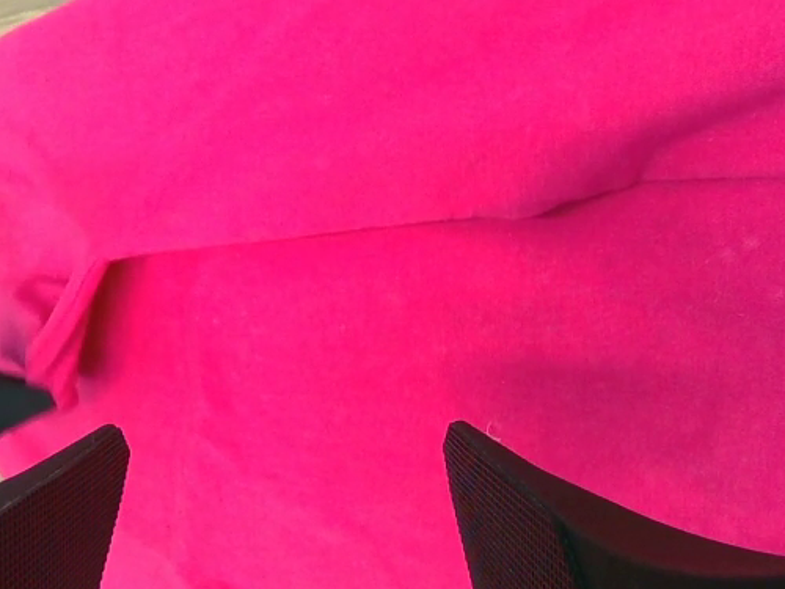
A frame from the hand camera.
Tell the distance of the fingers tips to the pink cloth at (533, 175). Give it in cm. A rough figure will do. Just the number.
=> 12
